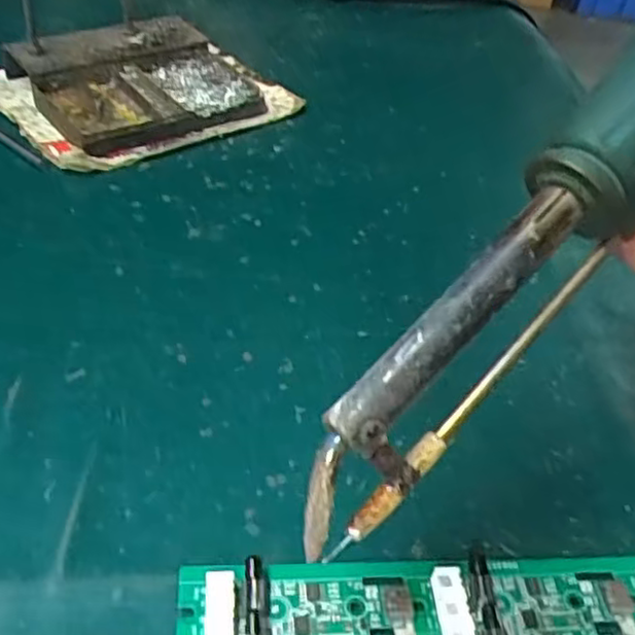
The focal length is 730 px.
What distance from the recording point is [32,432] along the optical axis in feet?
0.78

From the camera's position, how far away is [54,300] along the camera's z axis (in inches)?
11.07

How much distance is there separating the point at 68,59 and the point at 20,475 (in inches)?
10.12

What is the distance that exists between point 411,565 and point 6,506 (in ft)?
0.39

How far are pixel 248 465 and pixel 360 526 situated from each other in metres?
0.07

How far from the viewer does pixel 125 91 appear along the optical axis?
396 mm

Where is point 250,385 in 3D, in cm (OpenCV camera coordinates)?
(-2.4, 2.5, 26.4)

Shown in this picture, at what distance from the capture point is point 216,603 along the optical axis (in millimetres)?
194

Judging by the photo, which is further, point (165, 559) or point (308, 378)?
point (308, 378)

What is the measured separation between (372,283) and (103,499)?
146mm

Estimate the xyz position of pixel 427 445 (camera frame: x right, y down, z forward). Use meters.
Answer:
(0.027, 0.031, 0.179)

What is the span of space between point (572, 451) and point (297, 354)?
104 mm

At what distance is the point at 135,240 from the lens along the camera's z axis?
0.32 meters

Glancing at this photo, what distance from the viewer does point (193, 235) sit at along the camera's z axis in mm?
327

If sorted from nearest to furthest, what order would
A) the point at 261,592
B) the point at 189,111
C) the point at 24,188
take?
the point at 261,592 → the point at 24,188 → the point at 189,111

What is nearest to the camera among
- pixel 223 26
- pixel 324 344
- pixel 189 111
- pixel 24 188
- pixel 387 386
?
pixel 387 386

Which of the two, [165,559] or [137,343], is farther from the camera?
[137,343]

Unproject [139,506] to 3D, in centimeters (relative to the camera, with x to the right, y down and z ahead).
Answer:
(-5.4, 5.8, 22.1)

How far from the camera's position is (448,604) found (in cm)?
20.1

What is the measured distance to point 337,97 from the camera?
447mm

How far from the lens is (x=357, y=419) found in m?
0.17

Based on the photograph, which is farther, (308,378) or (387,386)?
(308,378)

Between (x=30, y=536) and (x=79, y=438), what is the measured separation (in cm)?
3.7
